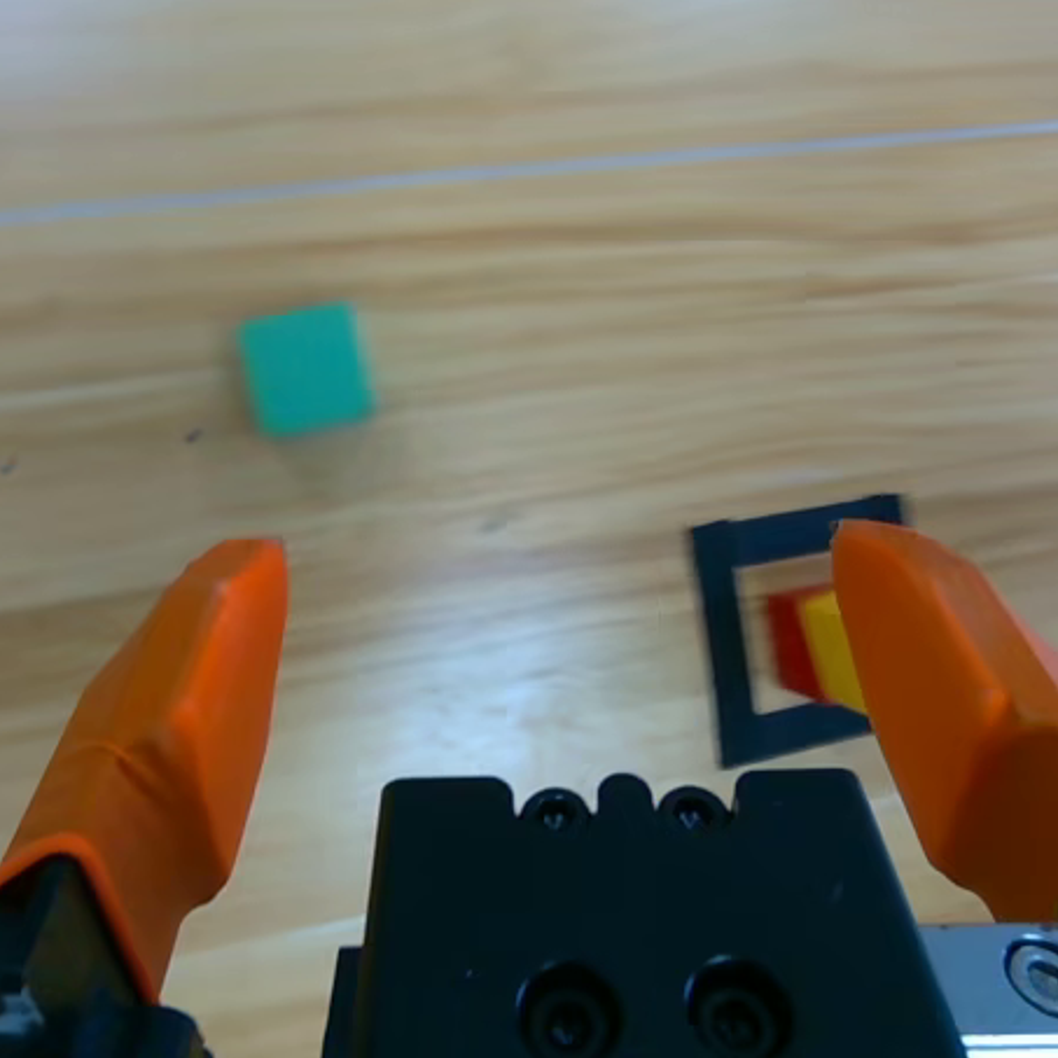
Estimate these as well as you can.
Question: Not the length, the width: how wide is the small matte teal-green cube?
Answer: ~0.043 m

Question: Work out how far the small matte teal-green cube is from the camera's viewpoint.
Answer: ~0.315 m

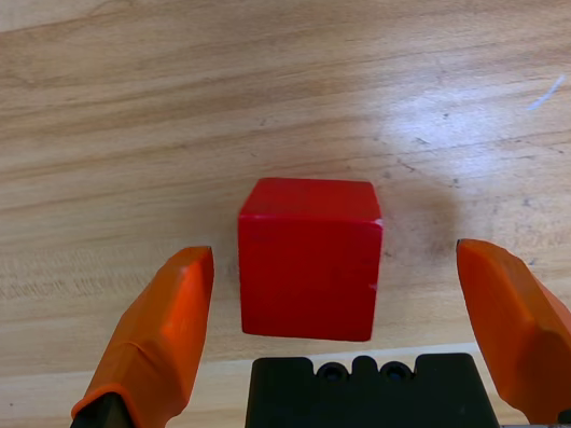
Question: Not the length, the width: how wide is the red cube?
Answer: ~0.037 m

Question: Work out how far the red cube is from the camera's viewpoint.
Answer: ~0.111 m

